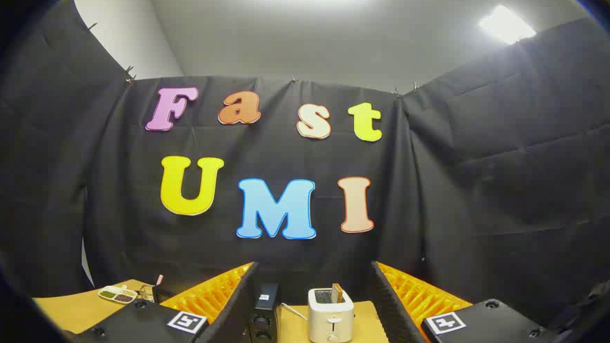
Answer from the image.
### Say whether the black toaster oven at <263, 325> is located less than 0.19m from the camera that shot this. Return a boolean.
False

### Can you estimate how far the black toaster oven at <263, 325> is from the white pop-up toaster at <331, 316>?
Looks like 0.179m.

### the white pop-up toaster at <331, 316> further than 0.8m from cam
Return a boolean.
False

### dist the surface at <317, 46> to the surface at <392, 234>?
It comes to 2.381m.

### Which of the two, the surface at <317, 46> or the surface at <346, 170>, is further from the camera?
That would be the surface at <317, 46>.

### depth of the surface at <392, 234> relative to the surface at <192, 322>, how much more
Depth difference is 0.947m.

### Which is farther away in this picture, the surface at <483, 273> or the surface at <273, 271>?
The surface at <273, 271>, it's more distant.

